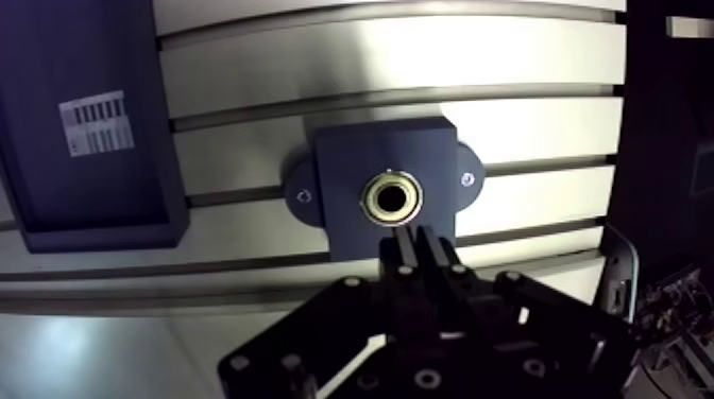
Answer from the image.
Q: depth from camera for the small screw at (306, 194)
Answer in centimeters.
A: 23.6 centimeters
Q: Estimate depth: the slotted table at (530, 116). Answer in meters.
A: 0.227 meters
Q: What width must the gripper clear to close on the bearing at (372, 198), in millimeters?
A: 33 millimeters
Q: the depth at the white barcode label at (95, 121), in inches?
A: 8.3 inches
